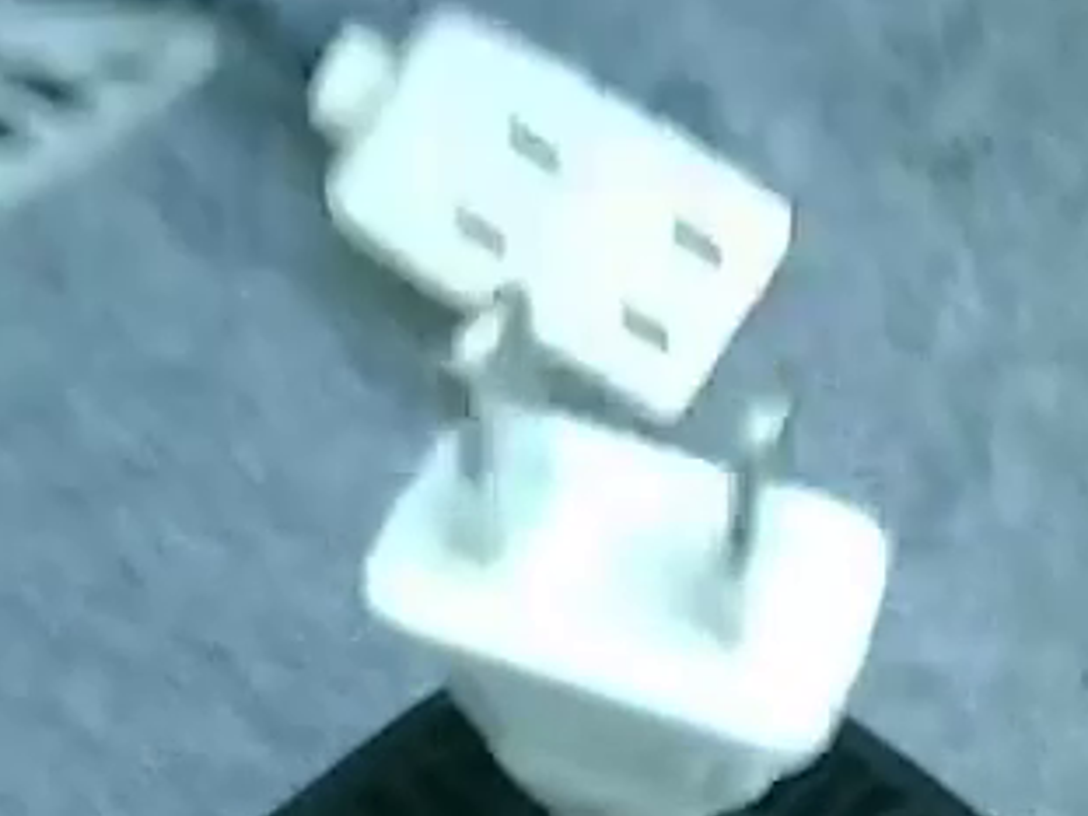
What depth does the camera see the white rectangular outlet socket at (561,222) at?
0.185 m

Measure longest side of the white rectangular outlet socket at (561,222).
0.060 m

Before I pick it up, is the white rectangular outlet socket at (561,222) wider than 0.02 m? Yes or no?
Yes

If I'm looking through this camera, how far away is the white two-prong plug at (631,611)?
0.098 m

